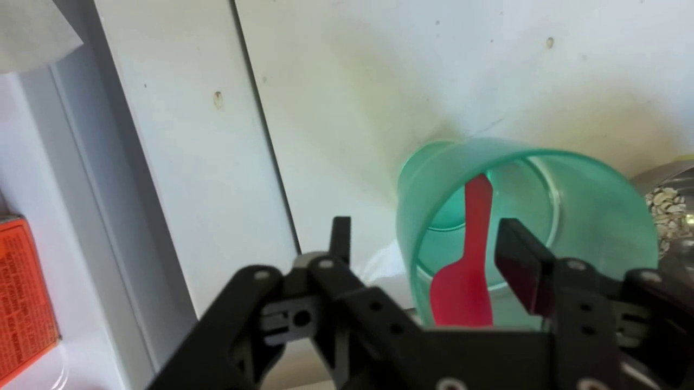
How far is the surface at (317,24) away from the surface at (190,30)? Use inches.
3.3
Depth to the surface at (96,116), please. Use inches.
12.2
Estimate how far from the lens the surface at (475,46) is. Use inches.
10.1
i need the depth for the surface at (149,371)
Use inches.
13.4
Calculate the distance from the surface at (297,233) to the surface at (475,46). Use inches.
6.9
